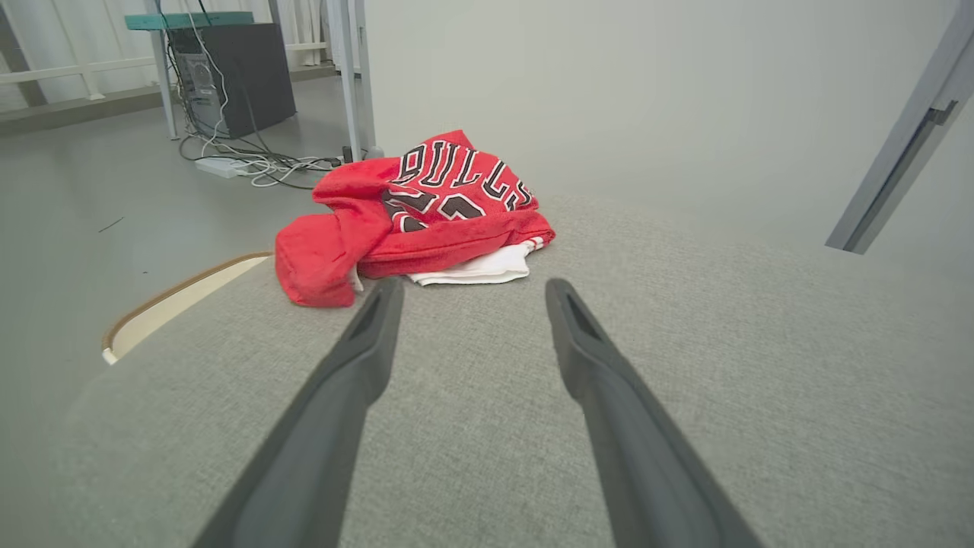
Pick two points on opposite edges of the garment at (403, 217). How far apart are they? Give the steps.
True size ~ 21.9 cm
Opposite edges: (275, 257), (520, 181)
Apparent size = sqrt((520 - 275)**2 + (257 - 181)**2) = 257 px
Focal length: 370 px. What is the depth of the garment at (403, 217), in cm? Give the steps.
Distance from the camera = focal length * true size / apparent size = 370 * 21.9 / 257 = 31.5 cm
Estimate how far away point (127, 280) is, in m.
0.94
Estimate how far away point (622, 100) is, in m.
0.66
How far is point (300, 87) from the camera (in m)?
2.69
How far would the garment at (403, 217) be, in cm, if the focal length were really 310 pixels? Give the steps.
Distance from the camera = focal length * true size / apparent size = 310 * 21.9 / 257 = 26.4 cm
